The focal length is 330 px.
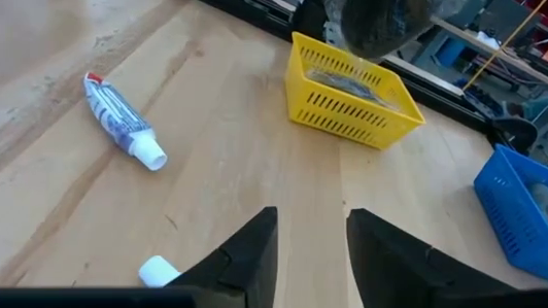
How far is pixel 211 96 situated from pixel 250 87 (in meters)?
0.059

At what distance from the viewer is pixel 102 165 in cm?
23.1

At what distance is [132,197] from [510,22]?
2194 millimetres

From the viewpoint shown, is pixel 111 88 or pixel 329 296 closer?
pixel 329 296

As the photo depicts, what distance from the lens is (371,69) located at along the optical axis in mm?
432

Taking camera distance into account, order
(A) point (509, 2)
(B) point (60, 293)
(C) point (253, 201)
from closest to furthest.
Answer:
(B) point (60, 293) → (C) point (253, 201) → (A) point (509, 2)

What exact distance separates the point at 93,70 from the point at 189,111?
0.088m

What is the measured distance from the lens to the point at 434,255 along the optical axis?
0.231 ft

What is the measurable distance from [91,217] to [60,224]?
0.016 m

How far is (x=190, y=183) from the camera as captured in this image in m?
0.249

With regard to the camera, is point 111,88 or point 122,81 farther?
point 122,81

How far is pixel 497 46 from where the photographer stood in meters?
1.756

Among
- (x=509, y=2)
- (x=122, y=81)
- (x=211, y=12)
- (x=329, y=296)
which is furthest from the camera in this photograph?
(x=509, y=2)

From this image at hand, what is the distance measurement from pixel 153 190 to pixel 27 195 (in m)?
0.071

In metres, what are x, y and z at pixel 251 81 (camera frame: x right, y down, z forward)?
(-0.025, -0.082, 0.390)

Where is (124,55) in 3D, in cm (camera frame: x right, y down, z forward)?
(-14.5, -9.6, 33.1)

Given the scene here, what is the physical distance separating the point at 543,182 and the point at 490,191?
9.0cm

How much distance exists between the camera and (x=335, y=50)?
0.418 metres

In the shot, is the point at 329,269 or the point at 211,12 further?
the point at 211,12

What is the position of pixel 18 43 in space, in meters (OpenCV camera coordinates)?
(-0.213, -0.092, 0.284)

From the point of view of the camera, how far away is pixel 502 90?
126.68 inches

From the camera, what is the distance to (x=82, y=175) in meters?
0.220

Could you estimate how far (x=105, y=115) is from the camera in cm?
24.3
